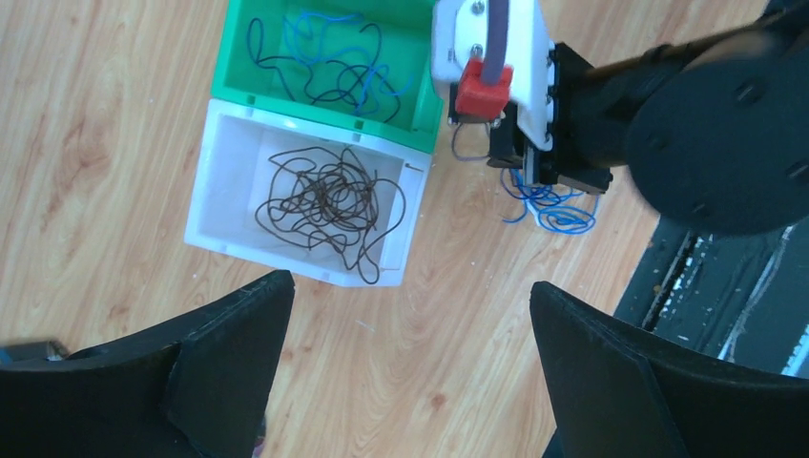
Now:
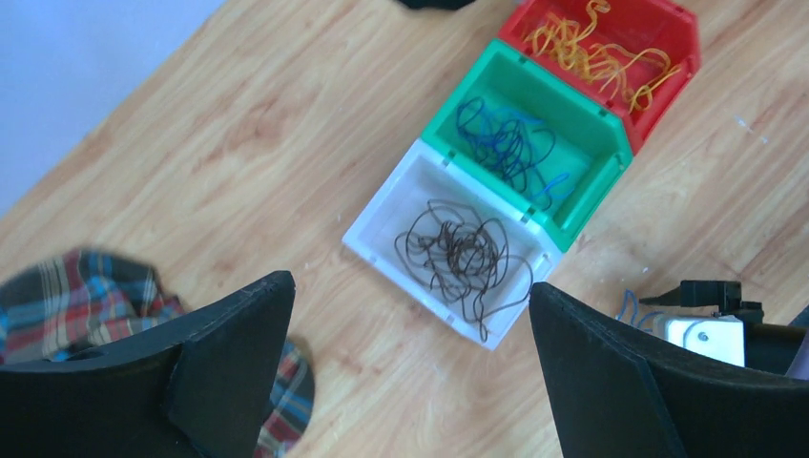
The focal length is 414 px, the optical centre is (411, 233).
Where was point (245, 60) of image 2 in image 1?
[32, 90]
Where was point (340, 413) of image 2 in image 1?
[290, 402]
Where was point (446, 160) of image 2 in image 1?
[250, 108]
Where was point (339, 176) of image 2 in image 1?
[182, 171]
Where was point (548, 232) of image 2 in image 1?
[391, 139]
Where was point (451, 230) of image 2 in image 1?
[314, 178]
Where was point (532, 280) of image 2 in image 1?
[404, 195]
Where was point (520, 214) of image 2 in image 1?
[350, 133]
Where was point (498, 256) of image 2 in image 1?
[371, 185]
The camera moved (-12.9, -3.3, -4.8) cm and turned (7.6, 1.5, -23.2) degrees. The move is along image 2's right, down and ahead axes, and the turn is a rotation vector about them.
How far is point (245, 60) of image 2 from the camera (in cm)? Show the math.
In image 1: (32, 90)
Lens distortion: small
Corrected for the turn = (32, 90) rotated by (-7.6, -1.5, 23.2) degrees = (109, 13)
Parallax in x = 109 - 245 = -136 px
Pixels from centre = 109 - 411 = -302 px
Depth = (focal length * move right - pixels from centre * move ahead) / parallax = (414 * (-12.9) - (-302) * (-4.8)) / (-136) = (-5340.6 - 1449.6) / (-136) = -6790.2 / (-136) = 49.9 cm
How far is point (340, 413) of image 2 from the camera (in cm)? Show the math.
In image 1: (290, 402)
Lens distortion: small
Corrected for the turn = (290, 402) rotated by (-7.6, -1.5, 23.2) degrees = (199, 401)
Parallax in x = 199 - 340 = -141 px
Pixels from centre = 199 - 411 = -212 px
Depth = (focal length * move right - pixels from centre * move ahead) / parallax = (414 * (-12.9) - (-212) * (-4.8)) / (-141) = (-5340.6 - 1017.6) / (-141) = -6358.2 / (-141) = 45.1 cm
